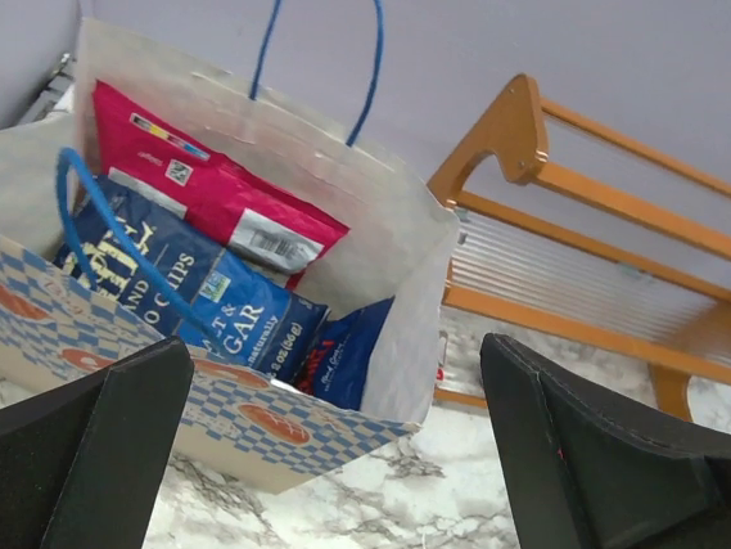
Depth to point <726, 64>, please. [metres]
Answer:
0.504 m.
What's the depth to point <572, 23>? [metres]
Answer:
0.497 m.
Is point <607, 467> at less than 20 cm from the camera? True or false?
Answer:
True.
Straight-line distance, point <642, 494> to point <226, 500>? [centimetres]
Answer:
45.6 cm.
